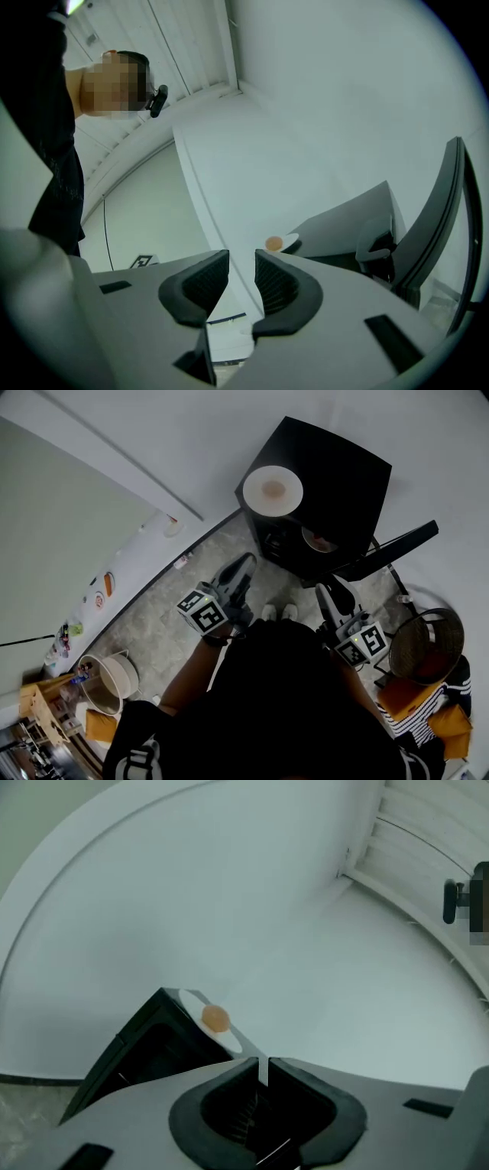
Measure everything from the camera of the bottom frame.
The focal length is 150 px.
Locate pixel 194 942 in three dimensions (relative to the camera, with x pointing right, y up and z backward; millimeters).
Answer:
(-234, 151, -715)

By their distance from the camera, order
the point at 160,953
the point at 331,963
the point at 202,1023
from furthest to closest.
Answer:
1. the point at 331,963
2. the point at 160,953
3. the point at 202,1023

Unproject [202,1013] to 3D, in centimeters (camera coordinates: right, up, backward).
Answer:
(-7.4, -6.7, -26.7)

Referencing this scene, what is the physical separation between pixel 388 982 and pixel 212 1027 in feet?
4.13

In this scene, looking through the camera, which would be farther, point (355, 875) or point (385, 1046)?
point (355, 875)

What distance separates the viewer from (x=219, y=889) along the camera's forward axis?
2.060 feet

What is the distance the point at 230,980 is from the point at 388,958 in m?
1.25

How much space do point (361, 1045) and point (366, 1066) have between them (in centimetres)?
14.5

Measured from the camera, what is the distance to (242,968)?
1.10 m

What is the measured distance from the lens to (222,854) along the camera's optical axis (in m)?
0.52

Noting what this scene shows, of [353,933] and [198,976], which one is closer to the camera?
[198,976]

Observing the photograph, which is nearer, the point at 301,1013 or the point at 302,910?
the point at 301,1013

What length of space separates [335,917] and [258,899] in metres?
0.77

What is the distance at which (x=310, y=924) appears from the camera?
115.9 centimetres

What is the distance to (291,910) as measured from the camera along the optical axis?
1126 mm

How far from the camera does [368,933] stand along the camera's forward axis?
1.03 metres

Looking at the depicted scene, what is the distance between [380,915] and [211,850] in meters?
1.51

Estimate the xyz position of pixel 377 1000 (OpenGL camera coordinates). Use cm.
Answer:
(92.0, -16.9, -82.9)

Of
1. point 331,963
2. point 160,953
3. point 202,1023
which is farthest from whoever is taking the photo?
point 331,963

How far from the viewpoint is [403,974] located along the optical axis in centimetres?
84.3

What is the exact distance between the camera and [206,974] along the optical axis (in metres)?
0.91

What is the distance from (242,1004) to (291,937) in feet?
2.04

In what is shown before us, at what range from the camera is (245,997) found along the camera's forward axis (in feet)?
3.36
